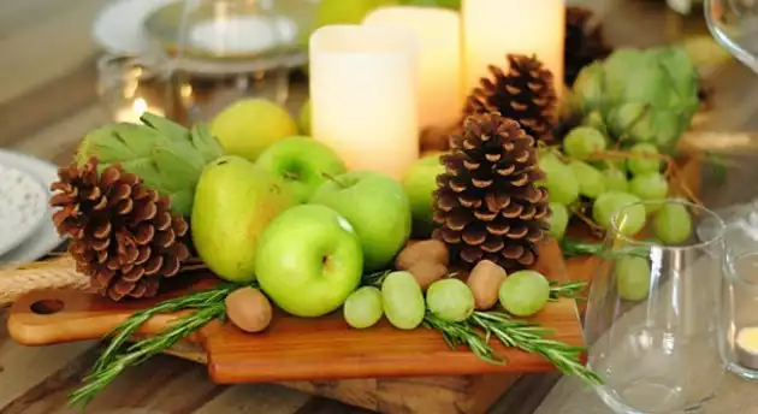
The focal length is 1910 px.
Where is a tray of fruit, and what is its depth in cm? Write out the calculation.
Location: (302, 262)
Endpoints: (37, 267), (581, 287)
Size in the image = sqrt((581 - 37)**2 + (287 - 267)**2) = 544 px
Actual size ~ 38.6 cm
Depth = focal length * actual size / size in the image = 1910 * 38.6 / 544 = 135.5 cm
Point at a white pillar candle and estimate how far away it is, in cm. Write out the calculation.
Location: (366, 95)
Endpoints: (350, 25), (384, 172)
Size in the image = sqrt((384 - 350)**2 + (172 - 25)**2) = 151 px
Actual size ~ 12.1 cm
Depth = focal length * actual size / size in the image = 1910 * 12.1 / 151 = 153.1 cm
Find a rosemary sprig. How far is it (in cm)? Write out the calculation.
Location: (511, 339)
Endpoints: (424, 318), (602, 380)
Size in the image = sqrt((602 - 424)**2 + (380 - 318)**2) = 188 px
Actual size ~ 12.9 cm
Depth = focal length * actual size / size in the image = 1910 * 12.9 / 188 = 131.1 cm
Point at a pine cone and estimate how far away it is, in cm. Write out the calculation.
Location: (491, 195)
Endpoints: (487, 113), (493, 261)
Size in the image = sqrt((493 - 487)**2 + (261 - 113)**2) = 148 px
Actual size ~ 10.7 cm
Depth = focal length * actual size / size in the image = 1910 * 10.7 / 148 = 138.1 cm
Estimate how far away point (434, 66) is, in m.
1.638
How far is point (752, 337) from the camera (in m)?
1.390
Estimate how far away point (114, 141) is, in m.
1.435
